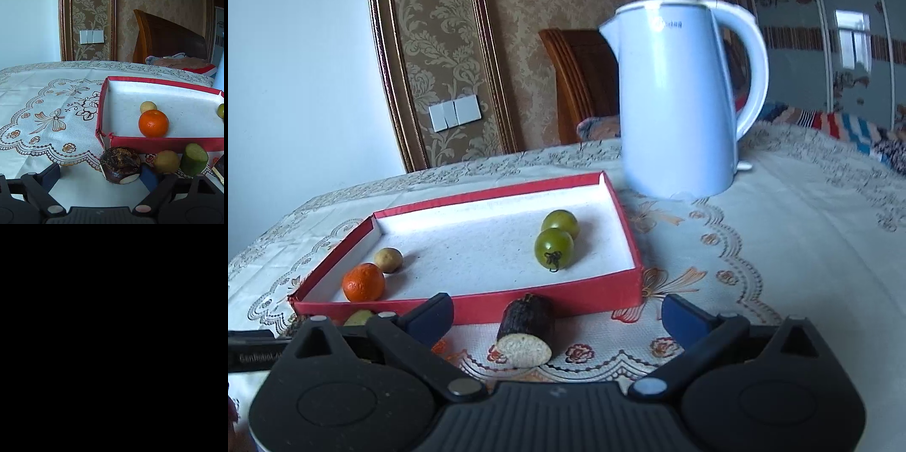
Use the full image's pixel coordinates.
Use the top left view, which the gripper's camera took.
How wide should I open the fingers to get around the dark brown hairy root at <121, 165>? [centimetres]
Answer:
3.9 cm, roughly.
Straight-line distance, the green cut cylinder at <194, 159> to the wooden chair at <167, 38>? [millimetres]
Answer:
Estimated: 1459 mm.
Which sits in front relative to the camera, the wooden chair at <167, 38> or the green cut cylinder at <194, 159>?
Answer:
It's the green cut cylinder.
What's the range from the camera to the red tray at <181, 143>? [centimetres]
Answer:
Looks like 15.7 cm.
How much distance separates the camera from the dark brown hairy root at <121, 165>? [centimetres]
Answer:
13.7 cm from the camera.
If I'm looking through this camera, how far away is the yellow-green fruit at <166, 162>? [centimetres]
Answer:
Looks like 14.7 cm.
